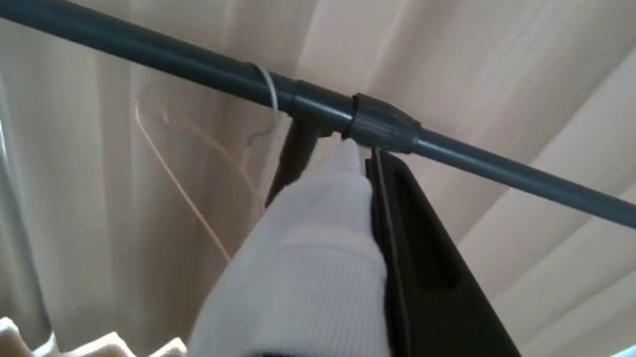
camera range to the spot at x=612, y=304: 89 cm.
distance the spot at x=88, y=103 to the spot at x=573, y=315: 109 cm.
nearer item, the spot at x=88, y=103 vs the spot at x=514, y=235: The spot at x=88, y=103.
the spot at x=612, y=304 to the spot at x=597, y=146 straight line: 54 cm.
